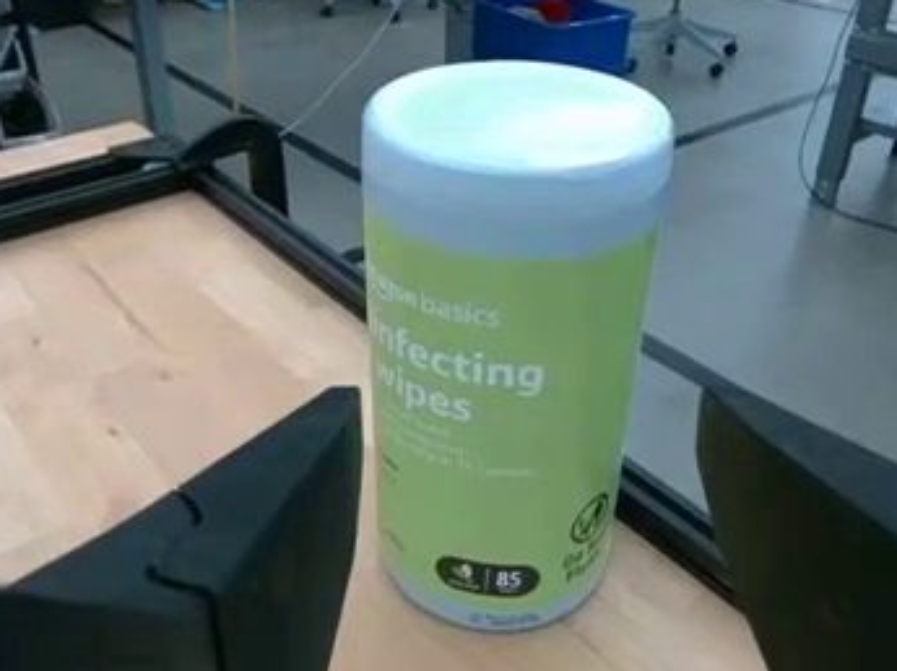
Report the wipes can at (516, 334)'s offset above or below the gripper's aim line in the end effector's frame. 57 mm down.
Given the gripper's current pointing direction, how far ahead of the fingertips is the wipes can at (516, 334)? 150 mm.
